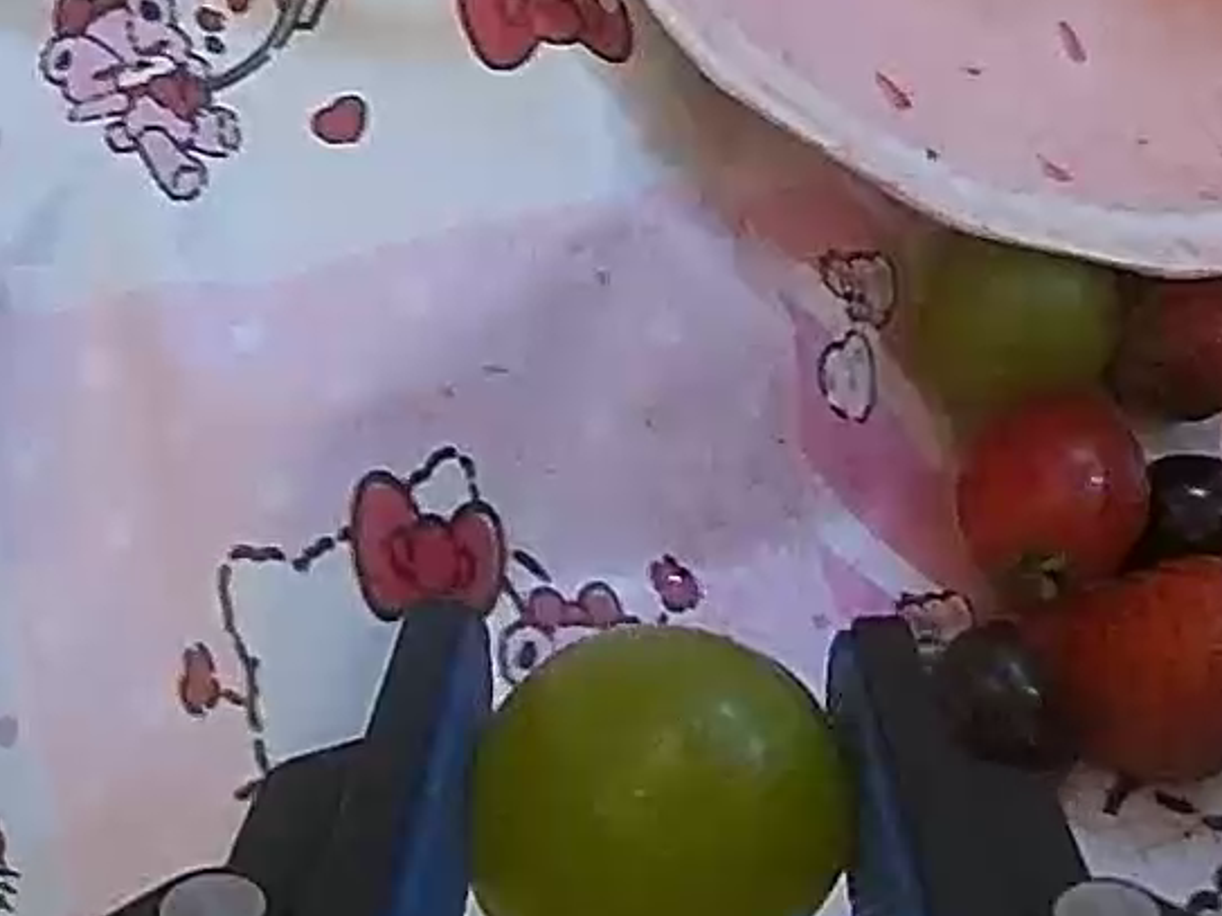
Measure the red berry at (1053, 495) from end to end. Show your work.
Physical span ≈ 2.8 cm
Opposite edges: (1023, 404), (1083, 584)
Span in pixels = √((1083 − 1023)² + (584 − 404)²) = 190 px
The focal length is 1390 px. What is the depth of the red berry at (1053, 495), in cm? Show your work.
Depth = focal length × physical span ÷ span in pixels = 1390 × 2.8 ÷ 190 = 20.5 cm
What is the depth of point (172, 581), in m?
0.170
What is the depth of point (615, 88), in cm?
20.6
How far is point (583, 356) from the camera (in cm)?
19.4
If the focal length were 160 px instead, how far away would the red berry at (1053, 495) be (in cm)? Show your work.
Depth = focal length × physical span ÷ span in pixels = 160 × 2.8 ÷ 190 = 2.4 cm
